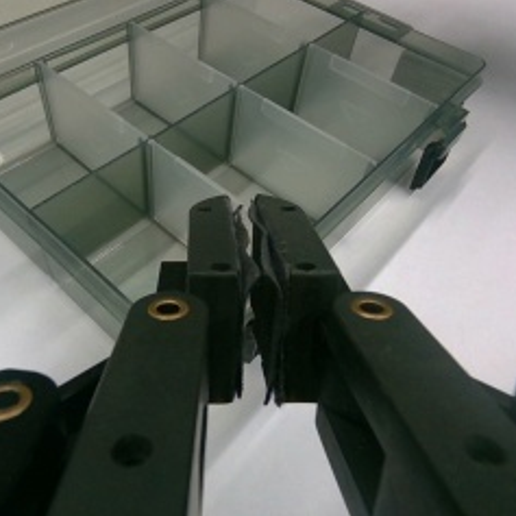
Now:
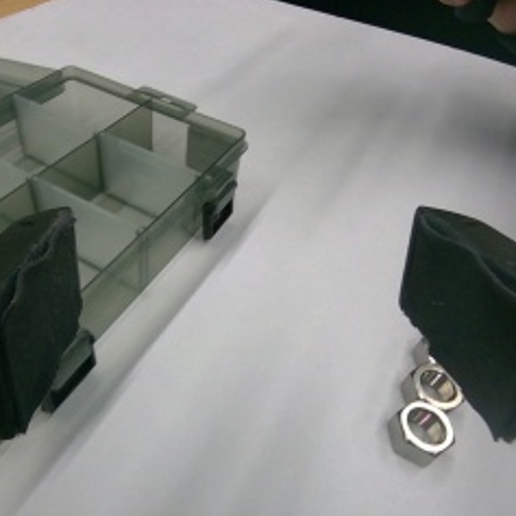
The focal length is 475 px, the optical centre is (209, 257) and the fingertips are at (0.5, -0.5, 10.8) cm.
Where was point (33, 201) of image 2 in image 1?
[231, 113]
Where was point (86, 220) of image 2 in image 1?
[300, 146]
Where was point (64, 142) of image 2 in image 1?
[256, 51]
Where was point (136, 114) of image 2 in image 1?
[345, 27]
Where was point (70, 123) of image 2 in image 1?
[267, 27]
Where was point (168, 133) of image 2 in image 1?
[371, 56]
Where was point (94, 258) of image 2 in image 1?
[300, 196]
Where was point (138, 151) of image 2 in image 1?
[358, 71]
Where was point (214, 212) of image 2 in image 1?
[439, 156]
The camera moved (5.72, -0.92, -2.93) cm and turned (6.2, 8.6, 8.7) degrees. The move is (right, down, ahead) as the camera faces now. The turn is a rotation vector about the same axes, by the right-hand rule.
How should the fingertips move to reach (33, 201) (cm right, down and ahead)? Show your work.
In image 1: (231, 113)
Lens distortion: small
Without the rotation = (231, 113) rotated by (-6.2, -8.6, -8.7) degrees = (142, 170)
Parallax in x = 142 − 33 = 109 px
Pixels from centre = 142 − 209 = -67 px
Depth = (focal length × move right − pixels from centre × move ahead) / parallax = (475 × 5.72 − (-67) × (-2.93)) / 109 = (2717 − 196.31) / 109 = 2520.69 / 109 = 23.1 cm
Right of the camera = (x − centre x) × depth / focal length = (33 − 209) × 23.1 / 475 = -8.6 cm
Down from the camera = (y − centre y) × depth / focal length = (201 − 257) × 23.1 / 475 = -2.7 cm
Offset = (right, down, depth) − fingertips = (-8.6, -2.7, 23.1) − (0.5, -0.5, 10.8) = (-9.1, -2.2, 12.3) cm
Between the fingers? no
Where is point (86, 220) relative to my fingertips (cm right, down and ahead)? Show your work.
In image 1: (300, 146)
Lens distortion: small
Without the rotation = (300, 146) rotated by (-6.2, -8.6, -8.7) degrees = (213, 194)
Parallax in x = 213 − 86 = 127 px
Pixels from centre = 213 − 209 = 4 px
Depth = (focal length × move right − pixels from centre × move ahead) / parallax = (475 × 5.72 − 4 × (-2.93)) / 127 = (2717 − (-11.72)) / 127 = 2728.72 / 127 = 21.5 cm
Right of the camera = (x − centre x) × depth / focal length = (86 − 209) × 21.5 / 475 = -5.6 cm
Down from the camera = (y − centre y) × depth / focal length = (220 − 257) × 21.5 / 475 = -1.7 cm
Offset = (right, down, depth) − fingertips = (-5.6, -1.7, 21.5) − (0.5, -0.5, 10.8) = (-6.1, -1.2, 10.7) cm
Between the fingers? no
